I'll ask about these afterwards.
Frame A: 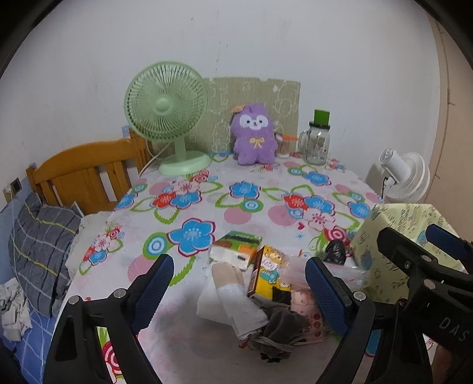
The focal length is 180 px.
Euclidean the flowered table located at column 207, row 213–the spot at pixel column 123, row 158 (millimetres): 501
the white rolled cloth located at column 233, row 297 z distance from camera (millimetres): 171
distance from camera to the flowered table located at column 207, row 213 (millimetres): 360
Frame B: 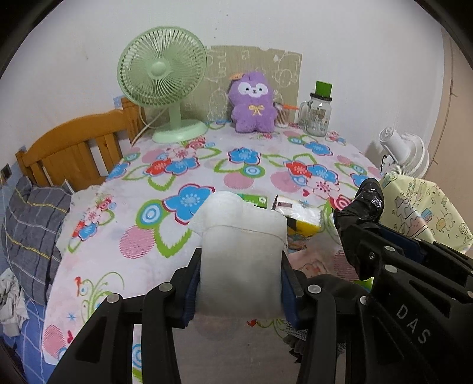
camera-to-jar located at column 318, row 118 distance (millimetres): 488
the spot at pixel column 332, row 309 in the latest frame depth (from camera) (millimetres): 61
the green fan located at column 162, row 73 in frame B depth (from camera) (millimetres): 294
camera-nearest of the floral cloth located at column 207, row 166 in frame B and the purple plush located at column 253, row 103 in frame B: floral cloth
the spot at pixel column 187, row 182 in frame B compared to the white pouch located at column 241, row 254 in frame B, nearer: white pouch located at column 241, row 254 in frame B
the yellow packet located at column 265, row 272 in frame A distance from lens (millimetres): 199
